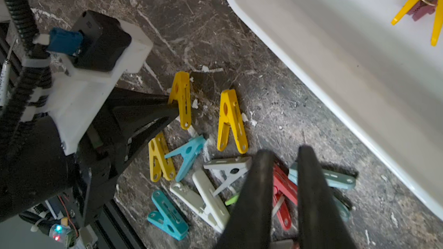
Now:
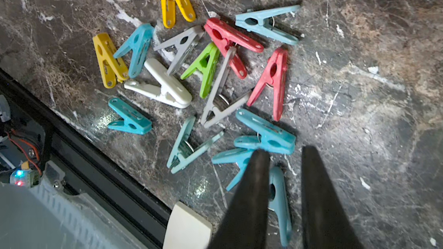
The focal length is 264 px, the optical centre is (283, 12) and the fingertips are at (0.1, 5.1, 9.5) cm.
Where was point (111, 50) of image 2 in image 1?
[162, 147]
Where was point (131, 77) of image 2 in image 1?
[177, 180]
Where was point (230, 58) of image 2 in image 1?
[278, 210]
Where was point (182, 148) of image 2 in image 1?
out of view
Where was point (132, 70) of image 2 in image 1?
[179, 176]
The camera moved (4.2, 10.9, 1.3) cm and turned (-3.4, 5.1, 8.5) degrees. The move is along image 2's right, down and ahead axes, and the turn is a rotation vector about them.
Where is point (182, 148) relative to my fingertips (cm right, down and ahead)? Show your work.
In image 1: out of view, so can't triangulate
Depth ≈ 25.7 cm
Right of the camera ≈ -9.9 cm
Down from the camera ≈ 12.4 cm
From the fingertips = (right, down, depth) - fingertips = (-9.9, 12.4, 25.7) - (0.1, 5.1, 9.5) = (-10.0, 7.3, 16.2) cm
Between the fingers? no
